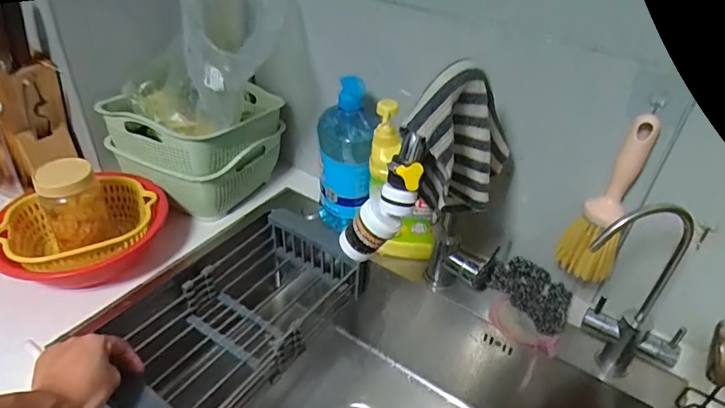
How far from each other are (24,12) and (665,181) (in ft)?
3.002

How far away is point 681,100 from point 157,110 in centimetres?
71.4

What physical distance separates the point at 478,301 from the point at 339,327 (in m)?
0.259

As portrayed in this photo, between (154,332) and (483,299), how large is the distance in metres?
0.481

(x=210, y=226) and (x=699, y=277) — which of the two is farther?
(x=210, y=226)

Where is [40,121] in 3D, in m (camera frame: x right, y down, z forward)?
(-0.507, -0.129, 0.756)

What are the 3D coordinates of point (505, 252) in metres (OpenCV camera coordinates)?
(0.219, 0.074, 0.737)

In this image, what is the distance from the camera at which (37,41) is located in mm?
762

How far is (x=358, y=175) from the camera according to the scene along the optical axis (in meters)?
0.719

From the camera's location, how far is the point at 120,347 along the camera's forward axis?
0.533 m

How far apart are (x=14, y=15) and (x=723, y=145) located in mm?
915

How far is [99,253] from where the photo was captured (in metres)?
0.646

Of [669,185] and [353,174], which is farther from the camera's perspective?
[353,174]

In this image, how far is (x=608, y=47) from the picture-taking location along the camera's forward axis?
1.862 feet

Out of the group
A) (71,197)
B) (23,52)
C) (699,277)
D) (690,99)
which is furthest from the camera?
(23,52)

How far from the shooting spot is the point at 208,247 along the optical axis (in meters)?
0.747

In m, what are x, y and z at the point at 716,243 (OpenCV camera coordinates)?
(0.404, 0.045, 0.548)

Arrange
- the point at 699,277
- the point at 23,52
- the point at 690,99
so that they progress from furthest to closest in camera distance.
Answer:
the point at 23,52 > the point at 699,277 > the point at 690,99

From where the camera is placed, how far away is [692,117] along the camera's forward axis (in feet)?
1.678

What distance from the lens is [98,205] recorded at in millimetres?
685

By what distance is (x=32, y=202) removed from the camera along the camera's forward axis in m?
0.686

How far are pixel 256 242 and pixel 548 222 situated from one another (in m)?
0.466

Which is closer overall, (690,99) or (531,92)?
(690,99)
